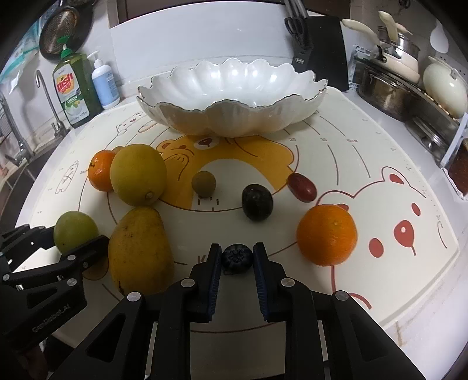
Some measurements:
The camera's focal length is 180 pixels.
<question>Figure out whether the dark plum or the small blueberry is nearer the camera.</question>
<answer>The small blueberry.</answer>
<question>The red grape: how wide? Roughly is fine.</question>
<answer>2 cm.</answer>
